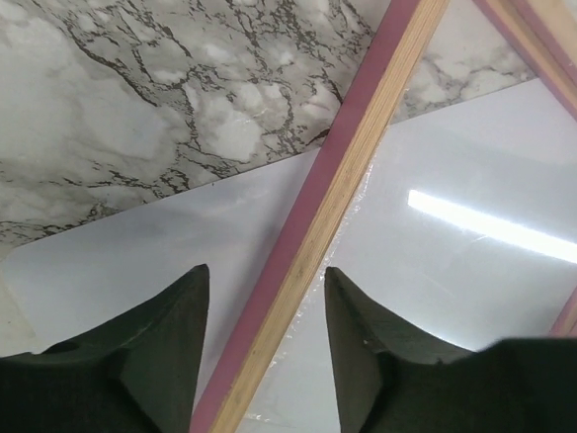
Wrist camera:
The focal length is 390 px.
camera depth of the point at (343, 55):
18.0 centimeters
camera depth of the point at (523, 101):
24.5 centimeters
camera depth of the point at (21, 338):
15.3 centimeters
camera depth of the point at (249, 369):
18.7 centimeters
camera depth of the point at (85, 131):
14.2 centimeters
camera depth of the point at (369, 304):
10.2 centimeters
